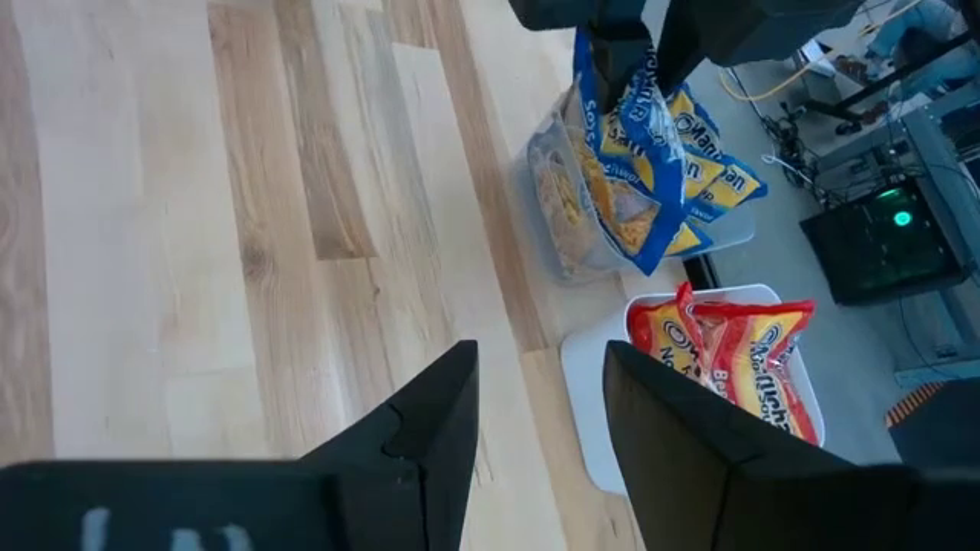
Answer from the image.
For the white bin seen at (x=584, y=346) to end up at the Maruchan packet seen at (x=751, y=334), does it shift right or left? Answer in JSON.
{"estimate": "right"}
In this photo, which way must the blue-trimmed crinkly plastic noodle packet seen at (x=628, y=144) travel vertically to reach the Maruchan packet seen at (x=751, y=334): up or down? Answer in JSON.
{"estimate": "down"}
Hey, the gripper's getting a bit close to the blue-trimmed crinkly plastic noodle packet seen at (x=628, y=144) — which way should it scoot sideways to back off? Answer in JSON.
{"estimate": "left"}
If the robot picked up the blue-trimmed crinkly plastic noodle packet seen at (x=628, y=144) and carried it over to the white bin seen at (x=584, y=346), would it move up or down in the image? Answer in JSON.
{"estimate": "down"}
